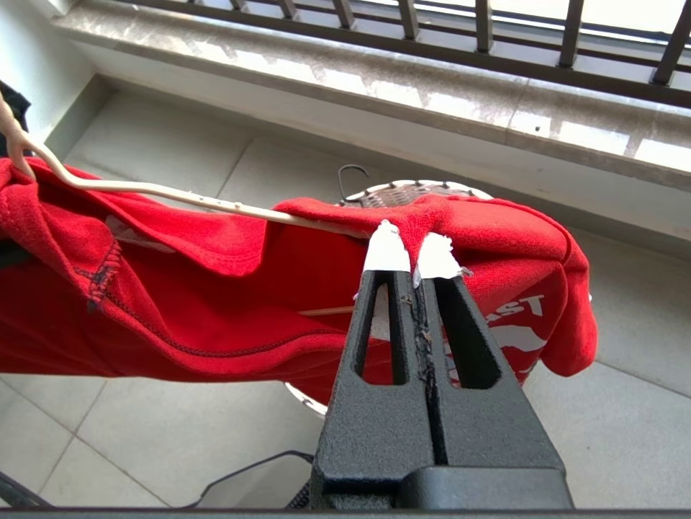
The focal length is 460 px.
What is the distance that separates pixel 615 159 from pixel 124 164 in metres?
1.274

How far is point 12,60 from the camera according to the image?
127.2cm

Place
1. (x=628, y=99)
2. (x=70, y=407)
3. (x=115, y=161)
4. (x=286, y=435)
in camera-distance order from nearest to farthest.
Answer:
(x=628, y=99), (x=286, y=435), (x=70, y=407), (x=115, y=161)

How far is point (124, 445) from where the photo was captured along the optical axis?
1.053 metres

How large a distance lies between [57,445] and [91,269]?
1.164 m

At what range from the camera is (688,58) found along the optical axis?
623 millimetres

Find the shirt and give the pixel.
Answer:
(193, 317)

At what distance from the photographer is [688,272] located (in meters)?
0.817

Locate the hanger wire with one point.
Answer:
(193, 200)

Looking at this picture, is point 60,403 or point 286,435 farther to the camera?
point 60,403

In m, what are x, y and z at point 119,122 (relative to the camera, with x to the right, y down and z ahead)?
(-0.694, -0.420, 1.462)

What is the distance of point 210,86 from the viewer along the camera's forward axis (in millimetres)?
1156

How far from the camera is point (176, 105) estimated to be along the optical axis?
139.2cm

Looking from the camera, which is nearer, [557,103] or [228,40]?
[557,103]

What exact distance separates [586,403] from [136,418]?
37.07 inches

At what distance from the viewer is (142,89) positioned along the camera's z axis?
1.401 m

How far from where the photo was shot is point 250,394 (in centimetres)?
100.4

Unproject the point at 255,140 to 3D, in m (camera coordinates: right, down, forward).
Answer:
(-0.237, -0.318, 1.256)

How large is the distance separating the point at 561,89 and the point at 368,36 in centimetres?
33.9
